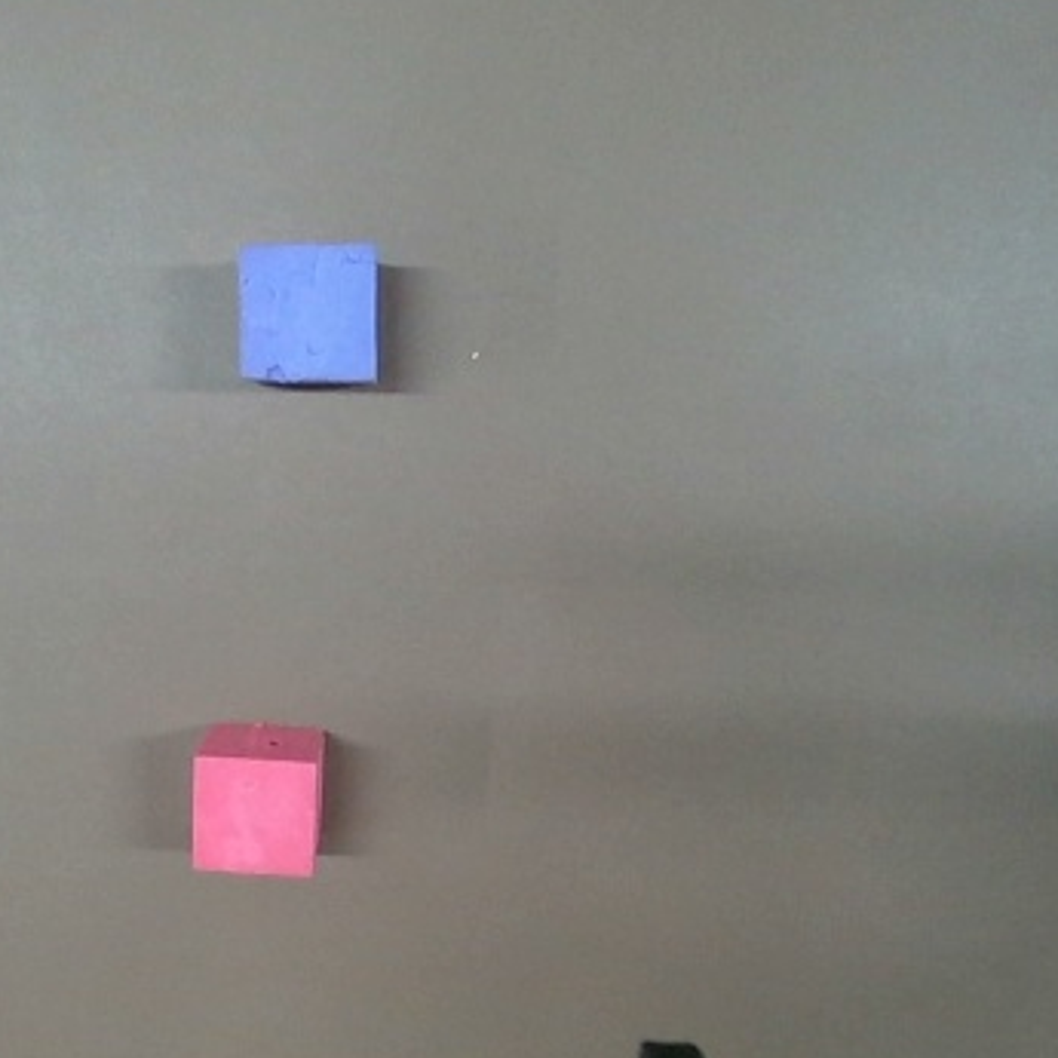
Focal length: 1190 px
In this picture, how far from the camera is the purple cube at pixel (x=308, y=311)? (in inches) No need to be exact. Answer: 21in.
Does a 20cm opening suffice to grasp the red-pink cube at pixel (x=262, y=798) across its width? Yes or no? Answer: Yes.
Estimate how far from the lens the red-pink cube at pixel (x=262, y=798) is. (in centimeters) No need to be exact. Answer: 58cm.
